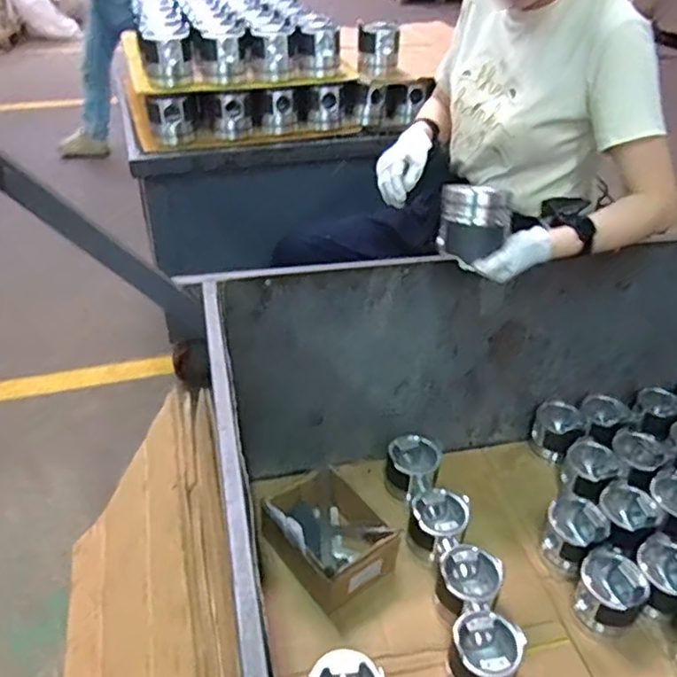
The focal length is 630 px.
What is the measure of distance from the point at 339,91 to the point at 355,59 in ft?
0.399

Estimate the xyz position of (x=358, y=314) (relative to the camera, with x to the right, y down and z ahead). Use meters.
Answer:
(0.034, -0.041, 1.058)

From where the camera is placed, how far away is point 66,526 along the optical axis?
1.408 meters

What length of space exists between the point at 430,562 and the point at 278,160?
91.0 cm

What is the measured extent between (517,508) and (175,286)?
770 mm

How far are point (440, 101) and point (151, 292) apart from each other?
0.721 meters

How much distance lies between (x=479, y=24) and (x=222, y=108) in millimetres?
578

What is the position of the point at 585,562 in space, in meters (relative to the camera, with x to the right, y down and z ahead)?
(0.398, 0.360, 1.009)

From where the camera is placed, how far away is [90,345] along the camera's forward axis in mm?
1945

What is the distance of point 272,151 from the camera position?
1.413 m

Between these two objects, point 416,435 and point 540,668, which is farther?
point 416,435

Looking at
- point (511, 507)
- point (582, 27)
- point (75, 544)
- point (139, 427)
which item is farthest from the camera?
point (139, 427)

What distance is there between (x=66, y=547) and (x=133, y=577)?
1.369 feet

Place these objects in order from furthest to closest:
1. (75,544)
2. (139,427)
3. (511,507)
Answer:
(139,427) → (75,544) → (511,507)

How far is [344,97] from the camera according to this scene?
4.747 feet

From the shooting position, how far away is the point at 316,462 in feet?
4.003

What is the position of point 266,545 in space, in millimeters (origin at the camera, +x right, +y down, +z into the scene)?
(-126, 360, 1089)

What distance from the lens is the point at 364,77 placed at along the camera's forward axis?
4.673 feet

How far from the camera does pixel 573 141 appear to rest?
1060 mm

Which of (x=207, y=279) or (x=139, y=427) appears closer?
(x=207, y=279)

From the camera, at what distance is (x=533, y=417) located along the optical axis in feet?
4.224

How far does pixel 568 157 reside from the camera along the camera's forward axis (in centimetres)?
108.1

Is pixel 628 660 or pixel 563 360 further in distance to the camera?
pixel 563 360
